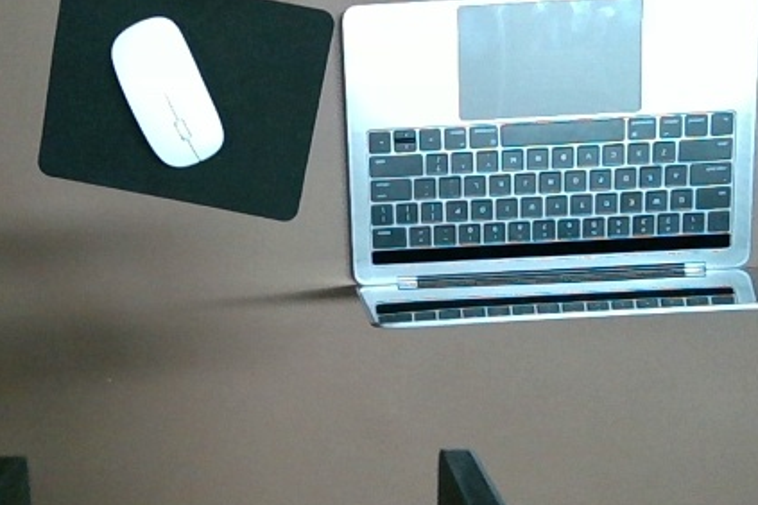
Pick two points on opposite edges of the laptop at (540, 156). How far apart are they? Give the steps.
Real span ≈ 30.1 cm
Endpoints: (348, 168), (753, 144)
Apparent span = √((753 - 348)² + (168 - 144)²) = 406 px
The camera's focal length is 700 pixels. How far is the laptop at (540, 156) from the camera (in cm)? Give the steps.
Distance from the camera = focal length · real span / apparent span = 700 · 30.1 / 406 = 51.9 cm
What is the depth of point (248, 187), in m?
0.537
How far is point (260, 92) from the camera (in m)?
0.526
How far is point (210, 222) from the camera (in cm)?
54.2
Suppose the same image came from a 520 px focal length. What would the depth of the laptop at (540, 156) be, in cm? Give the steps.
Distance from the camera = focal length · real span / apparent span = 520 · 30.1 / 406 = 38.6 cm
